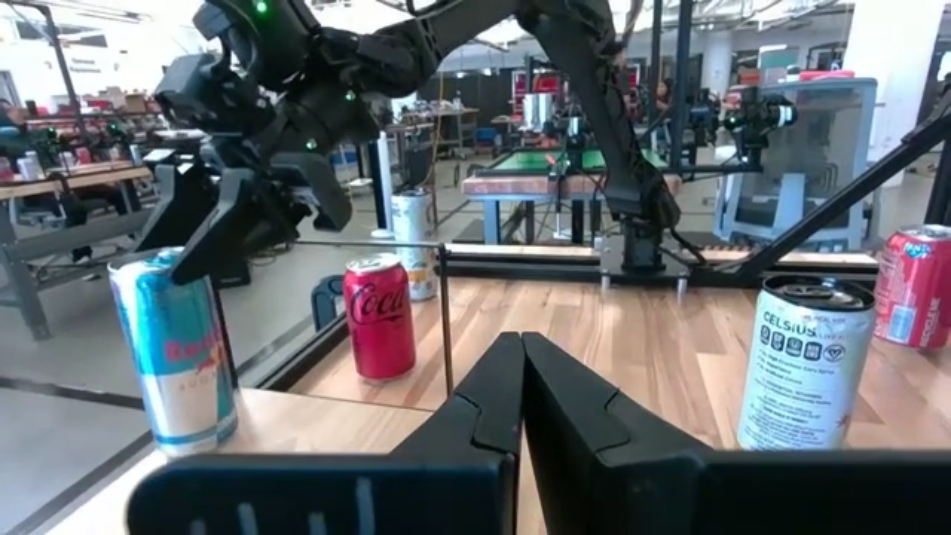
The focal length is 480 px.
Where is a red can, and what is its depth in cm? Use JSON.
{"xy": [375, 277], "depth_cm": 46.7}
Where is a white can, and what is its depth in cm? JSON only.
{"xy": [813, 327], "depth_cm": 25.6}
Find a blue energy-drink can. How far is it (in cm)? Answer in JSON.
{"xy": [170, 318], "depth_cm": 29.1}
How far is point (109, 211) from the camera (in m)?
3.405
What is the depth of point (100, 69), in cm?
412.2
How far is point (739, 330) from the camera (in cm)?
56.5
